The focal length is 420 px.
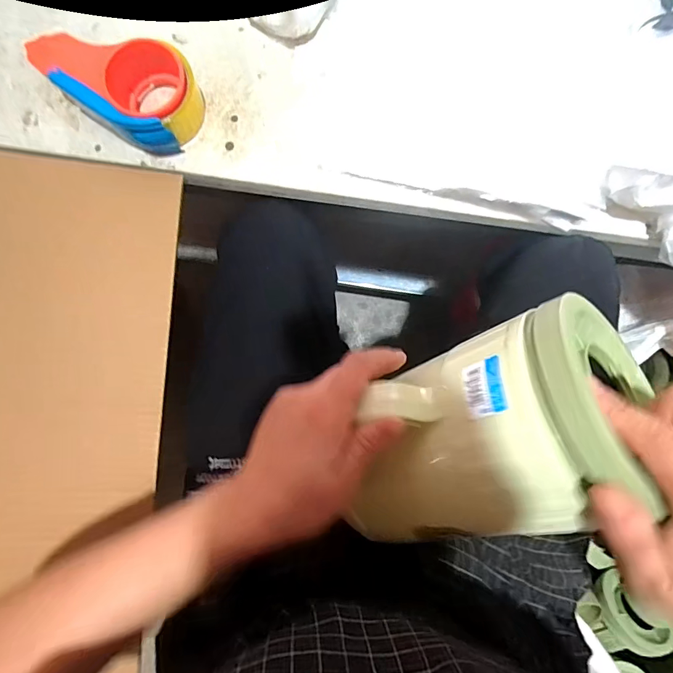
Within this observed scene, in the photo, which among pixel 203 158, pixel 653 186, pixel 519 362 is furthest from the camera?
pixel 203 158

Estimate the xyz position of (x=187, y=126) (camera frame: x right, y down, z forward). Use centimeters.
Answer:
(-15.8, -22.3, 44.4)

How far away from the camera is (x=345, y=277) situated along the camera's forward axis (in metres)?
0.889

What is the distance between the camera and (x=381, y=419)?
0.856 ft

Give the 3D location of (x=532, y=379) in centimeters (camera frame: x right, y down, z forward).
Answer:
(10.4, 2.3, 22.2)

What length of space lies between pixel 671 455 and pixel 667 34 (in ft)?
1.414

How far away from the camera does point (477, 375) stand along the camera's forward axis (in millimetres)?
250

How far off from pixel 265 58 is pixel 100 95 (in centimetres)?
18.1

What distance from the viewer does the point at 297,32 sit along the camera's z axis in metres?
0.449

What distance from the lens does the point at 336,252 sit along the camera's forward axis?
118.7 cm

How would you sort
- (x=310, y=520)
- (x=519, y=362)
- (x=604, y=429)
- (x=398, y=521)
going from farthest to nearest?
(x=398, y=521) → (x=310, y=520) → (x=519, y=362) → (x=604, y=429)

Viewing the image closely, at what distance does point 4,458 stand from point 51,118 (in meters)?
0.361

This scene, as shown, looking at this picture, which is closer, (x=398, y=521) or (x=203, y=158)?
(x=398, y=521)

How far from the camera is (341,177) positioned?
0.452m

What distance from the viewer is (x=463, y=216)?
0.453 metres

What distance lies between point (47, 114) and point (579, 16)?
0.590 metres

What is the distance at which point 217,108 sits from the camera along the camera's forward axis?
459 mm

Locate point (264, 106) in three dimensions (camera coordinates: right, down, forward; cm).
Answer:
(-8.0, -25.4, 46.2)

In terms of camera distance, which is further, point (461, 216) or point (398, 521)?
point (461, 216)

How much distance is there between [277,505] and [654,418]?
8.27 inches

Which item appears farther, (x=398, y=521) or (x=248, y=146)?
(x=248, y=146)

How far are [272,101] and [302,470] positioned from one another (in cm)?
40.1

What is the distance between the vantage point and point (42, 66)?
1.306 ft
